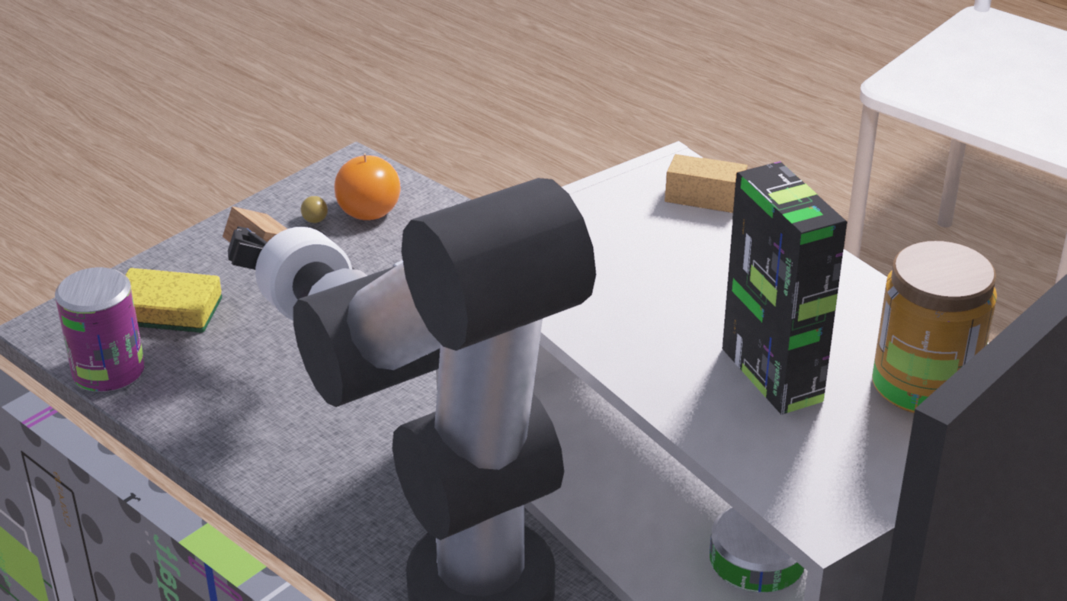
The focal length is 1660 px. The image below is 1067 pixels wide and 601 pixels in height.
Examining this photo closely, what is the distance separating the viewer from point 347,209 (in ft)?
6.29

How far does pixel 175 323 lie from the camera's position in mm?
1768

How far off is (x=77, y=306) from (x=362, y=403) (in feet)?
0.97

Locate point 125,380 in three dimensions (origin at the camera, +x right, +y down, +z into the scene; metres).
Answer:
(-0.416, 0.081, 1.687)

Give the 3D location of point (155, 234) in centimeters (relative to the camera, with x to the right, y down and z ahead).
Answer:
(-73.3, -12.8, 321.1)

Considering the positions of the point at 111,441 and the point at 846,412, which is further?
the point at 111,441

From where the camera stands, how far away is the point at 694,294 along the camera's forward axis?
144.6cm

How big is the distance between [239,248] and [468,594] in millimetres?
414

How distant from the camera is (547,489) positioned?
4.482 ft

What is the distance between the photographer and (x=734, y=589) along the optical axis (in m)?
1.45

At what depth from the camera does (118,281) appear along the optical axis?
165.9cm

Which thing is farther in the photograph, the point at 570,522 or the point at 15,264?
the point at 15,264

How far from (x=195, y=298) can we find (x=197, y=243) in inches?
6.04

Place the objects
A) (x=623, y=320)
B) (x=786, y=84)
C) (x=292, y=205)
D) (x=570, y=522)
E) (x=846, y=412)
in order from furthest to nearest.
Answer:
(x=786, y=84)
(x=292, y=205)
(x=570, y=522)
(x=623, y=320)
(x=846, y=412)

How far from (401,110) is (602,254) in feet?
7.10

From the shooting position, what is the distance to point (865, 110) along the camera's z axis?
2.74m

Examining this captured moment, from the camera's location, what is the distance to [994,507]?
1.00 m

